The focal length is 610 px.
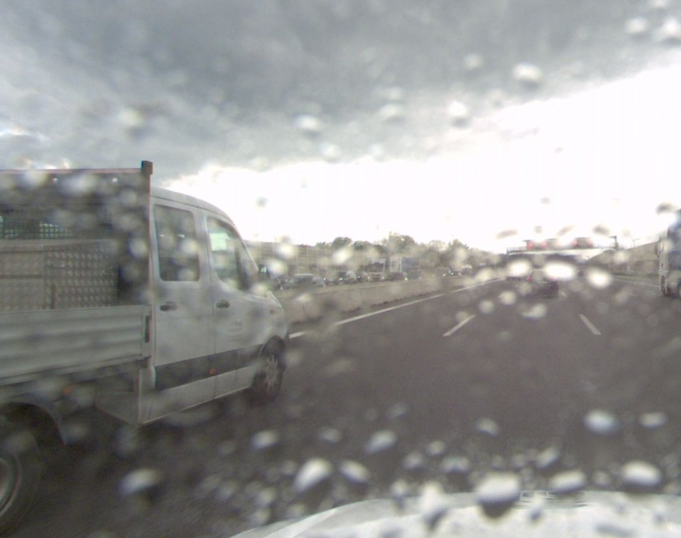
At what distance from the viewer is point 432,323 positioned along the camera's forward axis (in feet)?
55.4

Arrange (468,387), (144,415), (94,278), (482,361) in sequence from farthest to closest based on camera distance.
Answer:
(482,361)
(468,387)
(144,415)
(94,278)

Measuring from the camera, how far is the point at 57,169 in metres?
4.90

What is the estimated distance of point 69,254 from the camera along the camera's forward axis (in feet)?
15.9

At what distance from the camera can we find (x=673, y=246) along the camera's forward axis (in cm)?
2522

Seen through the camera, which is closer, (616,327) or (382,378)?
(382,378)

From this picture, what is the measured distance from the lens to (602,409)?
5.89 meters

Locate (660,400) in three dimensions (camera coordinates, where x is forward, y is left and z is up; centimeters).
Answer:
(599, -347, -145)

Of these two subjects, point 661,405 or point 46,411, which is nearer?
point 46,411

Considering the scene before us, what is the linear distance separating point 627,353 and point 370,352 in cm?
468

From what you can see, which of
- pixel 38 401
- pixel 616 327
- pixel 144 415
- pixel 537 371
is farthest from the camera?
pixel 616 327

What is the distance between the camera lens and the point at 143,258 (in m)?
5.52

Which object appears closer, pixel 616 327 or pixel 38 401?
pixel 38 401

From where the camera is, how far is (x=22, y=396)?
14.5 feet

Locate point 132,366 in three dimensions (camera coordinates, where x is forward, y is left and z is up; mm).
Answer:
(5364, 1462, -736)

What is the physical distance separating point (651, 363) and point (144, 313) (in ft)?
22.5

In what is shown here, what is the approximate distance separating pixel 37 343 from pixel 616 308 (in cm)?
1923

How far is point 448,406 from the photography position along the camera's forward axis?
21.6 feet

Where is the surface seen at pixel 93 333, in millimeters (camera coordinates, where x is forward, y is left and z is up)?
(5002, 1602, -446)

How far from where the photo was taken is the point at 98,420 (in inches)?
200

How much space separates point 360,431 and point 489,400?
167cm

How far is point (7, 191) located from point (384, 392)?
447cm

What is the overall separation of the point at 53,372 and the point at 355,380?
459 cm
